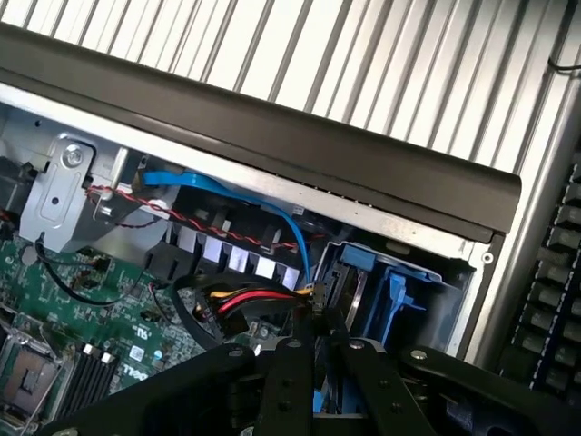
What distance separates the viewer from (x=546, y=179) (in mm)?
319

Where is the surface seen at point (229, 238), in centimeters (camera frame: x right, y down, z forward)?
(-4.2, 1.1, 24.7)

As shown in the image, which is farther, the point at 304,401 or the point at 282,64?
the point at 282,64

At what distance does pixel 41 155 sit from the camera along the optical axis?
286 millimetres

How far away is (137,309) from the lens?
349mm

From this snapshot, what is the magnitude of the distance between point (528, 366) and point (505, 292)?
0.202ft

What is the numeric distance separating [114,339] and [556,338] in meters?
0.389

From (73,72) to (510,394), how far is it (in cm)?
25.2

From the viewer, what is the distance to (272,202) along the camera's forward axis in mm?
210

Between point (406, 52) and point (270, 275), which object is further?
point (406, 52)

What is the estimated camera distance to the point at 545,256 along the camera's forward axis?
0.295m

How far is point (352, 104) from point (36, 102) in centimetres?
26.2

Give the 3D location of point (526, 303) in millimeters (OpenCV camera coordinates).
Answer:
(194, 67, 289)

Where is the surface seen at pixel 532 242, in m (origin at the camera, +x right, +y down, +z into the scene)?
(0.214, 0.018, 0.312)

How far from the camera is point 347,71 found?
1.171ft

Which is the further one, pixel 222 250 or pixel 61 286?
pixel 61 286

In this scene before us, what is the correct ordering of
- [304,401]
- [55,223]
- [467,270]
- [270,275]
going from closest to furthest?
[304,401] < [467,270] < [270,275] < [55,223]

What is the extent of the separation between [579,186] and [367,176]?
0.225 metres

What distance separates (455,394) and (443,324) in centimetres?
11.2

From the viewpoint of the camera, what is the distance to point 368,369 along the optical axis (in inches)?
3.62

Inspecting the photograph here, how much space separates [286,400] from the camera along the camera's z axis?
0.253 ft

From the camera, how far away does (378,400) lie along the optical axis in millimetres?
77

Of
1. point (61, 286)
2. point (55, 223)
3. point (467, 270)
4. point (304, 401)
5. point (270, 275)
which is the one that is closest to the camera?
point (304, 401)
